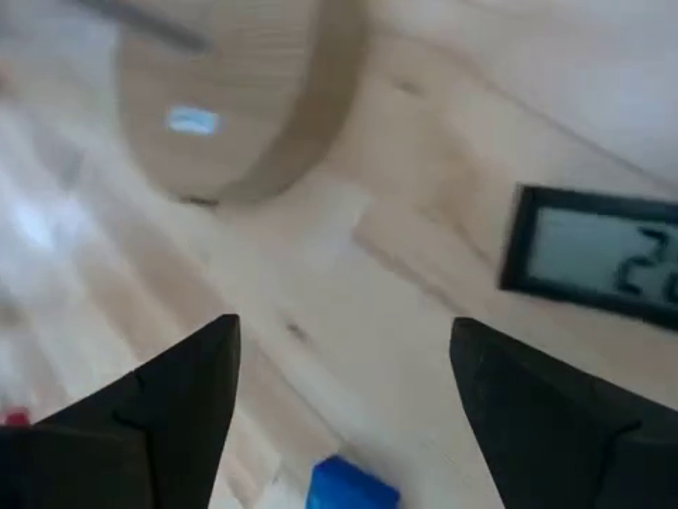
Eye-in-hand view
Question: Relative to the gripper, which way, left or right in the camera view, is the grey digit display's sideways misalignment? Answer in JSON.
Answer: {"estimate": "right"}

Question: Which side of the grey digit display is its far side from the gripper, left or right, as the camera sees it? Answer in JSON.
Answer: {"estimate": "right"}

